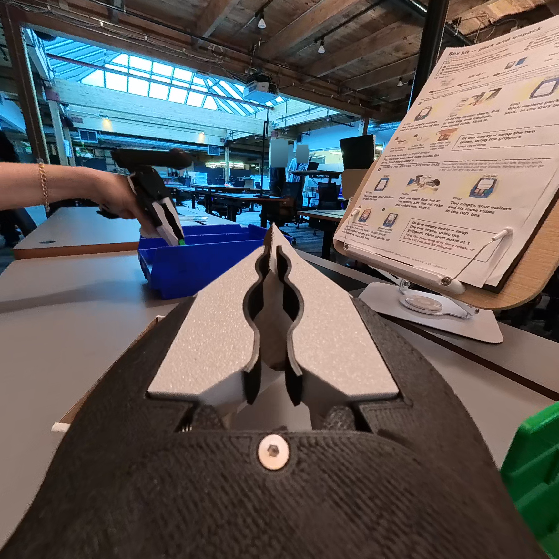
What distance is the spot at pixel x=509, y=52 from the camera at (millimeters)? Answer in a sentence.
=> The z-distance from the camera to the spot at pixel x=509, y=52 is 420 mm.
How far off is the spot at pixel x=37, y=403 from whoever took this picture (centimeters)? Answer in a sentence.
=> The z-distance from the camera to the spot at pixel x=37, y=403 is 24.6 cm.
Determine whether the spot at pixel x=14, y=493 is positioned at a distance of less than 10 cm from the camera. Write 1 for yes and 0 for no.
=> 0
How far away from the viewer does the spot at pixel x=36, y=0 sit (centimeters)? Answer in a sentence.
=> In camera coordinates, the spot at pixel x=36, y=0 has a depth of 327.4 cm.
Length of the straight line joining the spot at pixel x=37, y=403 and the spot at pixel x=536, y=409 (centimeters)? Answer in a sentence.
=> From the spot at pixel x=37, y=403 to the spot at pixel x=536, y=409 it is 50.1 cm.
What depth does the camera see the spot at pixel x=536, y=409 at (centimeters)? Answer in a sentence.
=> In this image, the depth of the spot at pixel x=536, y=409 is roughly 28.4 cm.
